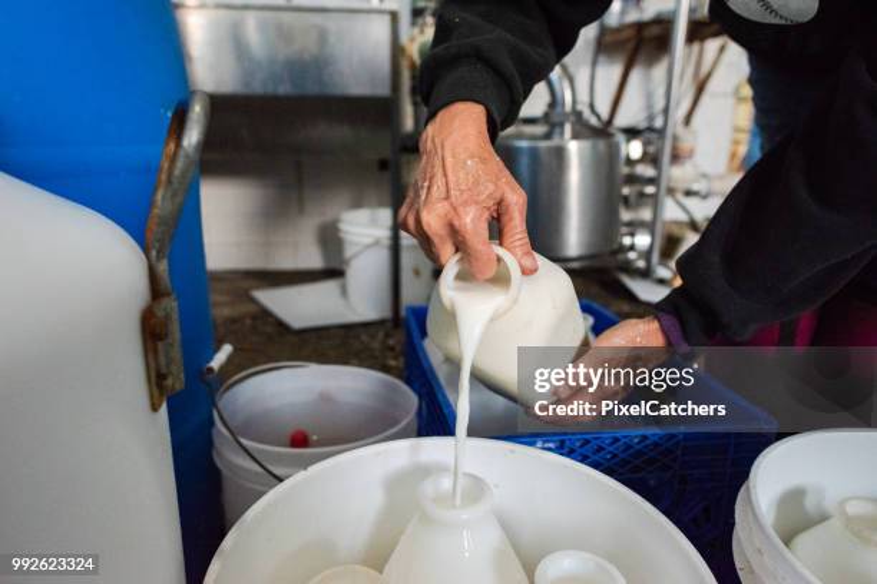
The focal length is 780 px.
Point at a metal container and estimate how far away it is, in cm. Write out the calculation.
Pixel: (568, 178)
Edge pixels: (549, 78), (585, 258)
Span in pixels = √((585 - 549)² + (258 - 78)²) = 184 px
Actual span ≈ 41.2 cm
Distance = focal length · actual span / span in pixels = 780 · 41.2 / 184 = 174.7 cm
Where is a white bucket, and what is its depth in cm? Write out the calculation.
Pixel: (307, 410)
Edge pixels: (214, 454), (406, 385)
Span in pixels = √((406 - 214)² + (454 - 385)²) = 204 px
Actual span ≈ 29.8 cm
Distance = focal length · actual span / span in pixels = 780 · 29.8 / 204 = 113.9 cm
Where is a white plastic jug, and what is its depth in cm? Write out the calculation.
Pixel: (512, 321)
Edge pixels: (429, 334), (578, 304)
Span in pixels = √((578 - 429)² + (334 - 304)²) = 152 px
Actual span ≈ 15.4 cm
Distance = focal length · actual span / span in pixels = 780 · 15.4 / 152 = 79.0 cm
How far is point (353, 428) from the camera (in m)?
1.153
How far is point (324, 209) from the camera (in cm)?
239.5
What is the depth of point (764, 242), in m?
0.854
